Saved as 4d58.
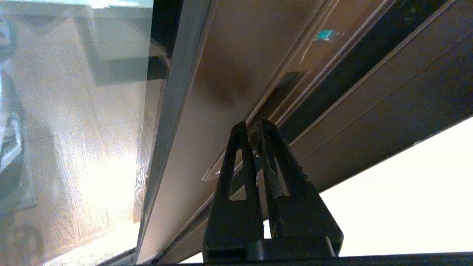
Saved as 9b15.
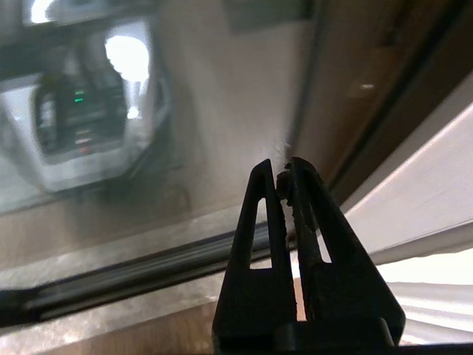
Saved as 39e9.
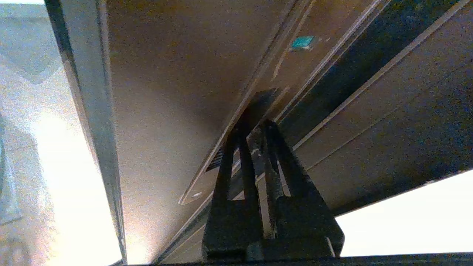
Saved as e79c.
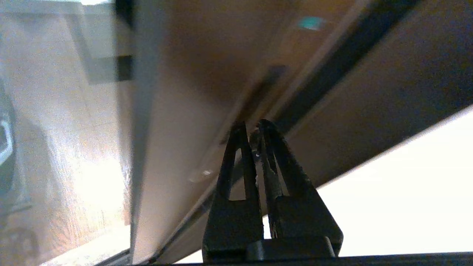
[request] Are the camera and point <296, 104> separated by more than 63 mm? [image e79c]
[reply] Yes
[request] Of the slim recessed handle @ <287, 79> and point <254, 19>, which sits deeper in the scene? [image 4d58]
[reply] The slim recessed handle @ <287, 79>
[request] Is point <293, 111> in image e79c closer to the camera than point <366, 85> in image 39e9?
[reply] No
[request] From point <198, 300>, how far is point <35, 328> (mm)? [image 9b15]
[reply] 510 mm
